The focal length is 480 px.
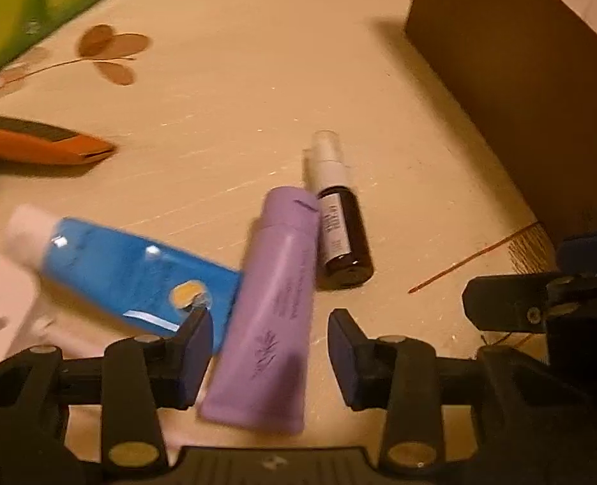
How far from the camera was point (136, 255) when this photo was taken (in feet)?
0.668

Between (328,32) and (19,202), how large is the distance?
257 millimetres

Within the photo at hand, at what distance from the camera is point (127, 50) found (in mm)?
313

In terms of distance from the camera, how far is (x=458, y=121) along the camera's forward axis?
30.9cm

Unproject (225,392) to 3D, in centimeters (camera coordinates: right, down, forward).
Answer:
(-2.9, 6.1, 18.5)

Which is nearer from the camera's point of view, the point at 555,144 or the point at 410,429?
the point at 410,429

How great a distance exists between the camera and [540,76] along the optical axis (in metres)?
0.235

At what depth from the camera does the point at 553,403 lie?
0.254 feet

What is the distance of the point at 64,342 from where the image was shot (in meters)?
0.189

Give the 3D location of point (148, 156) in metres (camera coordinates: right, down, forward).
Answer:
(-0.088, -0.050, 0.266)

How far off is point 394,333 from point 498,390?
0.487 feet

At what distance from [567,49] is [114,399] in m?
0.254

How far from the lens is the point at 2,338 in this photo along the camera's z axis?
17.1 centimetres

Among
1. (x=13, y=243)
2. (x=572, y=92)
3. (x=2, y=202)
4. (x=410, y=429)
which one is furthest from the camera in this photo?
(x=2, y=202)

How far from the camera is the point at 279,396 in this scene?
0.636 ft

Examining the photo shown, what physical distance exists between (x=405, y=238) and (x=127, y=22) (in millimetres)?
269

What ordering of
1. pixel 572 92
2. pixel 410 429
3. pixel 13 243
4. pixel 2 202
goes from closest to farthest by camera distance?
pixel 410 429 → pixel 13 243 → pixel 572 92 → pixel 2 202

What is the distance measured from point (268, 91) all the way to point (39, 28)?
7.60 inches

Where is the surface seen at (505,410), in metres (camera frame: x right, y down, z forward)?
(0.035, 0.029, 0.072)

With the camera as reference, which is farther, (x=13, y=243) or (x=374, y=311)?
(x=374, y=311)

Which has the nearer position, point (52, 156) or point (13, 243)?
point (13, 243)

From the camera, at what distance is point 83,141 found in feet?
0.820

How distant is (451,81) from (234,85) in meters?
0.156
